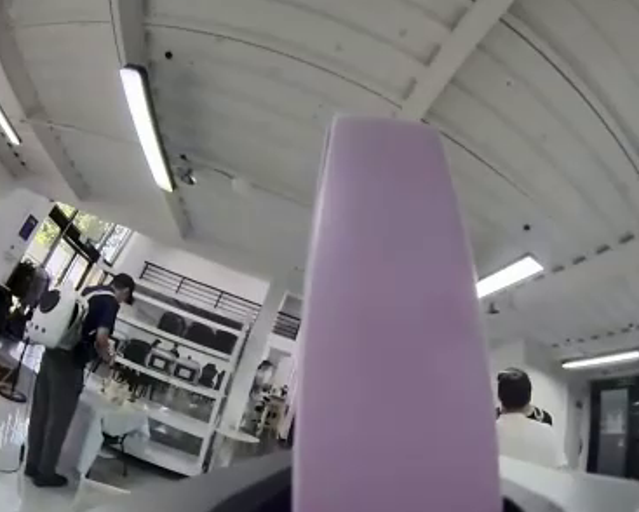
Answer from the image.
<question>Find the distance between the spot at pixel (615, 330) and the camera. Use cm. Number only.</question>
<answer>214.7</answer>
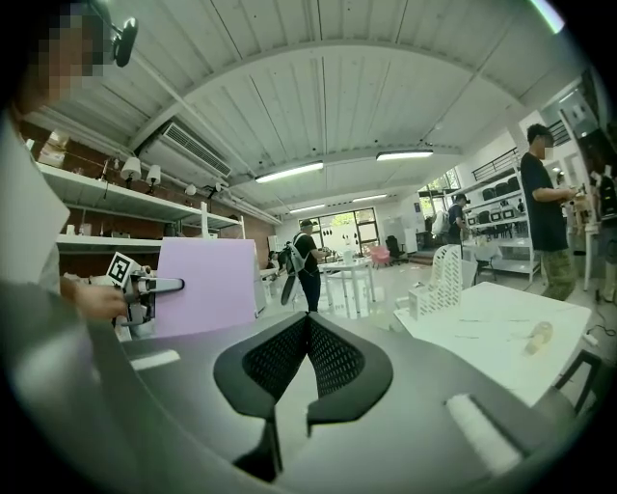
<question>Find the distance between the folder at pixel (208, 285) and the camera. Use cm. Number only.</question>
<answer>29.3</answer>
